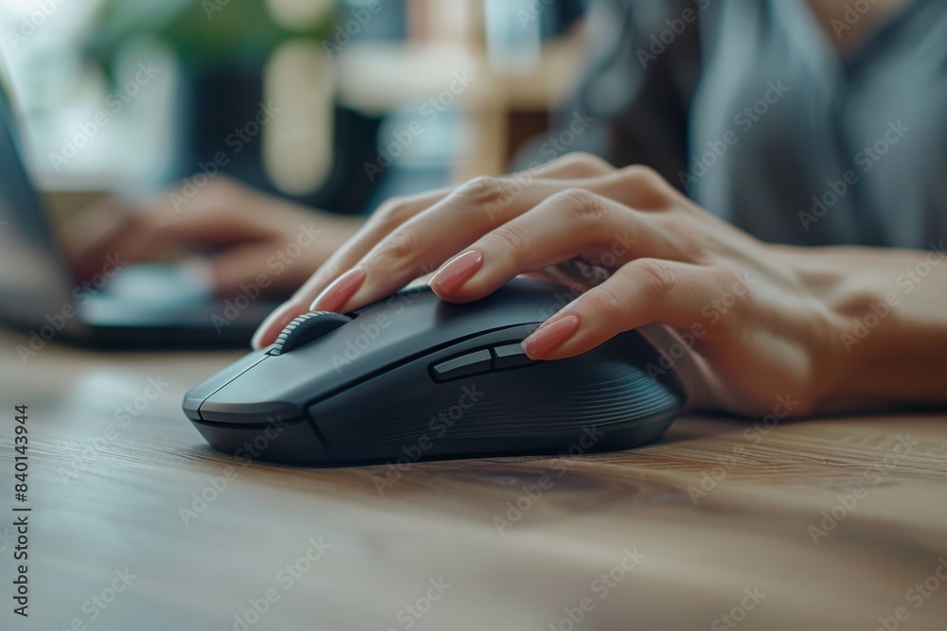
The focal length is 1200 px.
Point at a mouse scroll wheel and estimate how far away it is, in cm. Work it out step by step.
Position in the image: (307, 330)
Endpoints: (266, 352), (348, 316)
Span in the image = √((348 - 266)² + (352 - 316)²) = 90 px
Actual span ≈ 2.0 cm
Depth = focal length · actual span / span in the image = 1200 · 2.0 / 90 = 26.7 cm
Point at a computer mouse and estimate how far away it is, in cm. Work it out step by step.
Position in the image: (433, 384)
Endpoints: (187, 395), (675, 380)
Span in the image = √((675 - 187)² + (395 - 380)²) = 488 px
Actual span ≈ 10.6 cm
Depth = focal length · actual span / span in the image = 1200 · 10.6 / 488 = 26.1 cm
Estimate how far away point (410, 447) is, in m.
0.255
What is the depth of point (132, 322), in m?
0.390
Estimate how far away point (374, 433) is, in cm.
25.2
